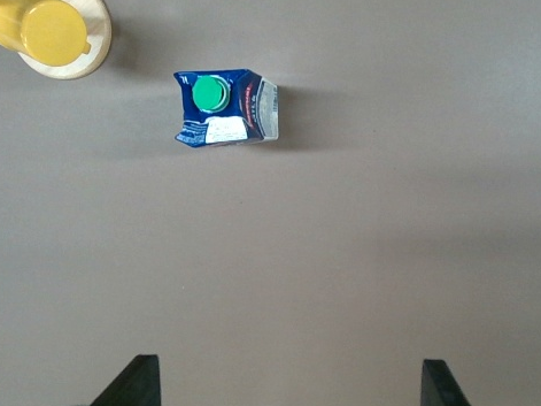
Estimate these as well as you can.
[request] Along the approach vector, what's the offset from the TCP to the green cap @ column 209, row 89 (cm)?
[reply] 24.7 cm.
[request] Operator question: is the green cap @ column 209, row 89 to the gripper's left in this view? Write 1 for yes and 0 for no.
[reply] 1
